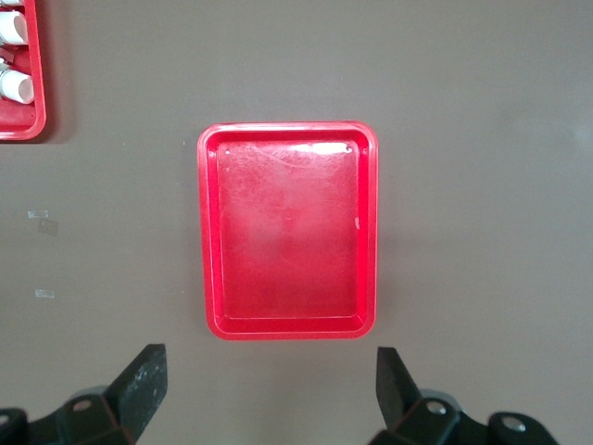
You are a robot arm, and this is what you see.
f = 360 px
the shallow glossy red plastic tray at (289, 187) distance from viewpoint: 56.0 centimetres.
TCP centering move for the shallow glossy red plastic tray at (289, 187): Right: 0.0 centimetres and up: 7.0 centimetres.
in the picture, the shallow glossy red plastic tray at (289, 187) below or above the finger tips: Above.
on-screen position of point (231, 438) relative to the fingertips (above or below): Below.
